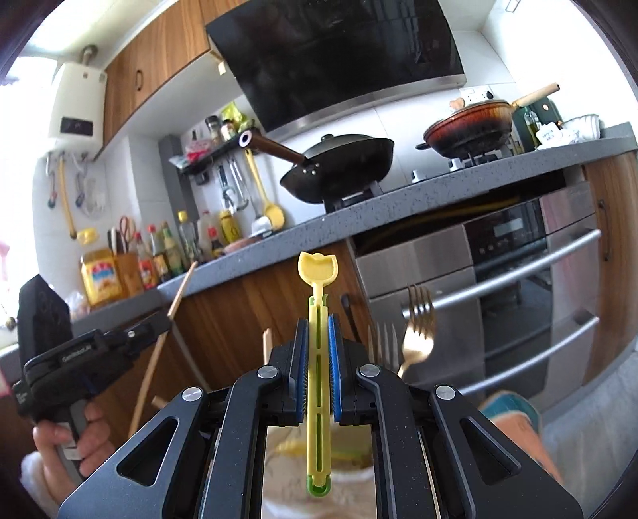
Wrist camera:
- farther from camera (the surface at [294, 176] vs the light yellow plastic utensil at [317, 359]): The surface at [294, 176]
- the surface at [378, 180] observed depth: 25.3 inches
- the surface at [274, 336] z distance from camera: 18.6 inches
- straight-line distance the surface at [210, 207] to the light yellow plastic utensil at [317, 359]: 44.0 inches
